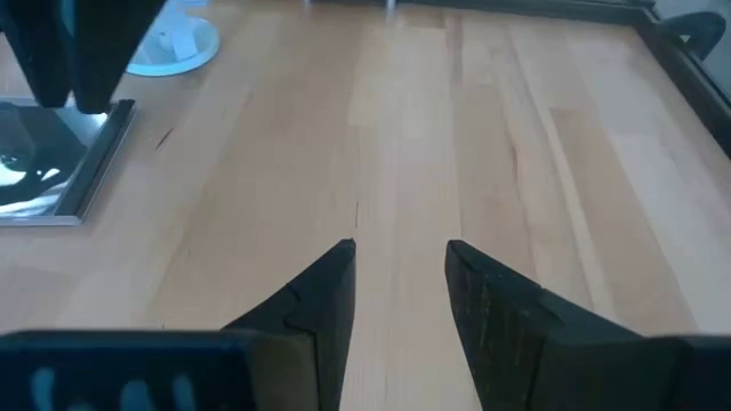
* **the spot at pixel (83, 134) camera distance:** 29.6 centimeters.
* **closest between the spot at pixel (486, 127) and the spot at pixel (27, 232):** The spot at pixel (27, 232).
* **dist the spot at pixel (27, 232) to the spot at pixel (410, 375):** 26.1 centimeters.
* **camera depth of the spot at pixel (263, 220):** 25.7 centimeters.
